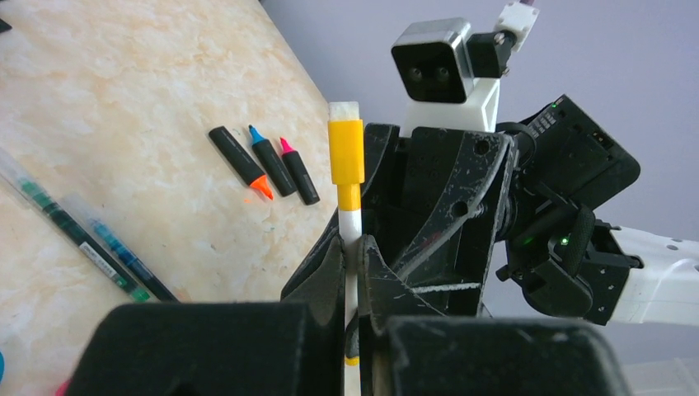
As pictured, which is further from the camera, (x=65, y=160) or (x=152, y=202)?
(x=152, y=202)

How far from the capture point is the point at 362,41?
25.99 inches

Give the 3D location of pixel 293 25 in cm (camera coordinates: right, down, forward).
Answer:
(-12.5, -34.3, 70.8)

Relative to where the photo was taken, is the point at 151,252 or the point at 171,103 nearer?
the point at 151,252

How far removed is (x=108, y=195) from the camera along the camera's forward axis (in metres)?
0.283

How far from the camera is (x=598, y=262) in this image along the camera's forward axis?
247 mm

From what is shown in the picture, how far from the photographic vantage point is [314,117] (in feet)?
1.946

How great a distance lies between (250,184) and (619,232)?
35.0 centimetres

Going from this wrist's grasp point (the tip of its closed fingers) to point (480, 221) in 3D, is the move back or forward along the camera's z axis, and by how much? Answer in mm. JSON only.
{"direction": "forward", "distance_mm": 32}

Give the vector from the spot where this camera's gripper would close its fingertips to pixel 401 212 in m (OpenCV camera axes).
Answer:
(0.027, -0.011, 0.060)

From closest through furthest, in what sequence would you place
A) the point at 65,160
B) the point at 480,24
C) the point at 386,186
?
the point at 386,186 → the point at 65,160 → the point at 480,24

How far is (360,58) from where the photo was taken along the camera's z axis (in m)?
0.670

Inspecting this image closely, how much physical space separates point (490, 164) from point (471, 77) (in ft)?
0.185

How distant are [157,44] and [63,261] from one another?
0.278 metres

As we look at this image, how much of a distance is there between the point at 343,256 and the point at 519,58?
1.881ft

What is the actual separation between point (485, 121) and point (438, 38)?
52 millimetres

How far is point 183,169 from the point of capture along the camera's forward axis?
1.146ft

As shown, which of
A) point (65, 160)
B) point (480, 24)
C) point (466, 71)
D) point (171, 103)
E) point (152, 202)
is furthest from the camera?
point (480, 24)

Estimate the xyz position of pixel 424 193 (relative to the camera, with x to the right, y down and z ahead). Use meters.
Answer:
(0.039, -0.003, 0.202)

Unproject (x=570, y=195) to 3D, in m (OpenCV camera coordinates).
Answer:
(0.144, -0.002, 0.236)

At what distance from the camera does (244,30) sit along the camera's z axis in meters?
0.565

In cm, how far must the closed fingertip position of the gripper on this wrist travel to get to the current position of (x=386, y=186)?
6.9

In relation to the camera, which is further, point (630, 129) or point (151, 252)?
point (630, 129)

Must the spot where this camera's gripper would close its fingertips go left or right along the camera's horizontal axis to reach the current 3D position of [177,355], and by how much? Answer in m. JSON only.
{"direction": "left", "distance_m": 0.016}

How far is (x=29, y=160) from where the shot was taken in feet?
0.833

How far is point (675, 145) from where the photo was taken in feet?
1.682

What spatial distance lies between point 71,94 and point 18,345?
0.671ft
